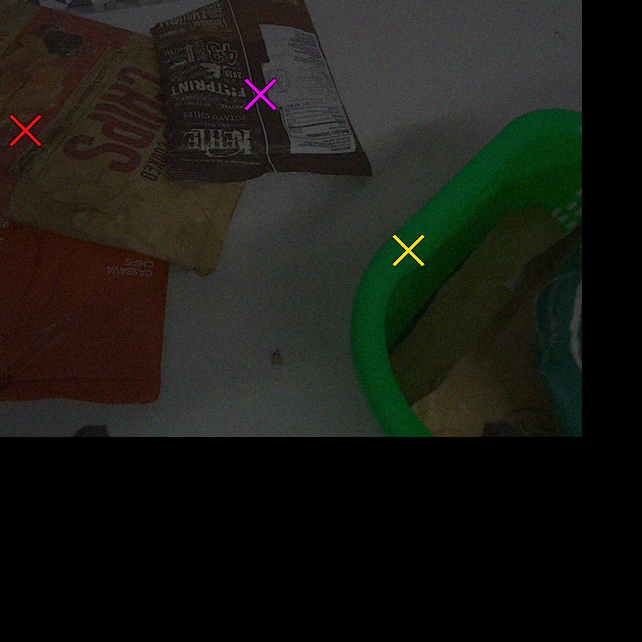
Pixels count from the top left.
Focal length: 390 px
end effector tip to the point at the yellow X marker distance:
5.7 inches
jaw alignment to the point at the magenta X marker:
left by 0.4 inches / up by 0.8 inches
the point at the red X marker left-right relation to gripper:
left
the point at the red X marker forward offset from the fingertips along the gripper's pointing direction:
8.4 inches
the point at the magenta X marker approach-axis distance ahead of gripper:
10.8 inches
